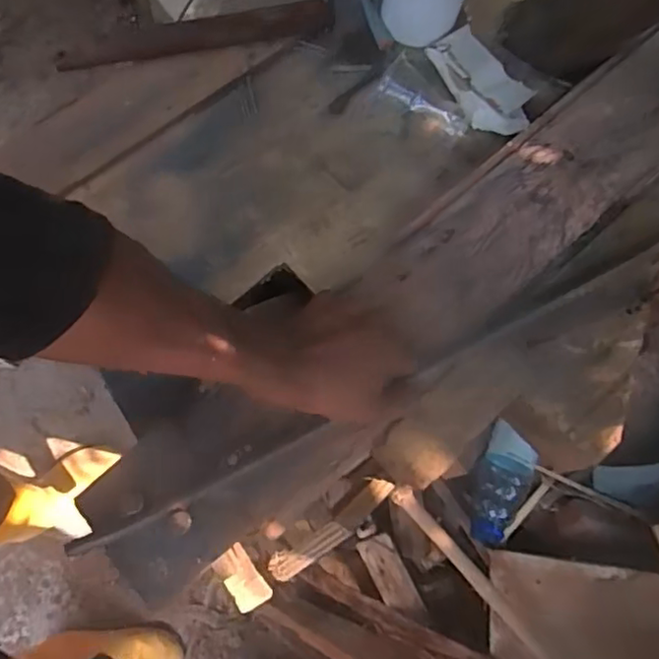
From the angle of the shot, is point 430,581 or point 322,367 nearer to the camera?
point 322,367

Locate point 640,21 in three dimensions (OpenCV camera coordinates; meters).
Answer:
(0.273, -0.276, 0.559)

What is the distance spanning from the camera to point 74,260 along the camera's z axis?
0.271 meters

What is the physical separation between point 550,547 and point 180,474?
0.574 metres

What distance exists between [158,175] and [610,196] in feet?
1.372

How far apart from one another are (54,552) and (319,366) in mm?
976

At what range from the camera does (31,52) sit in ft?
4.513

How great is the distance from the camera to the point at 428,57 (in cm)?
63.9

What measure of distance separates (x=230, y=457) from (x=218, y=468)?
0.012 meters

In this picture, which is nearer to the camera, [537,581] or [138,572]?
[138,572]

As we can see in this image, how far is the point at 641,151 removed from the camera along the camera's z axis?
60.5 centimetres

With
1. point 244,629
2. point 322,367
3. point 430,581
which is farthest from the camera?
point 244,629

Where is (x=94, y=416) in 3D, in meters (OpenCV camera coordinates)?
(-0.486, 0.176, 1.223)

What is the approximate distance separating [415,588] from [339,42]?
2.354 feet

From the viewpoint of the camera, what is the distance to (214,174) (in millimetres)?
583

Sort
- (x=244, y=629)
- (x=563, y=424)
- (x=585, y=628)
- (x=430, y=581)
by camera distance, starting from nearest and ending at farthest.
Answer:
(x=563, y=424) → (x=585, y=628) → (x=430, y=581) → (x=244, y=629)

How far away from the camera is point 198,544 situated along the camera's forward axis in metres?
0.439

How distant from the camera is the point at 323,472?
47.5 centimetres

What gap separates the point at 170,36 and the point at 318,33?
16.3cm

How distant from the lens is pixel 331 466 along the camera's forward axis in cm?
47.7

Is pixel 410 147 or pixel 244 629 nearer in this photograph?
pixel 410 147

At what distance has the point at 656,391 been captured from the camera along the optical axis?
883mm

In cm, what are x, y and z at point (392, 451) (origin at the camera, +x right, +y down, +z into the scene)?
(4.4, 9.0, 48.4)
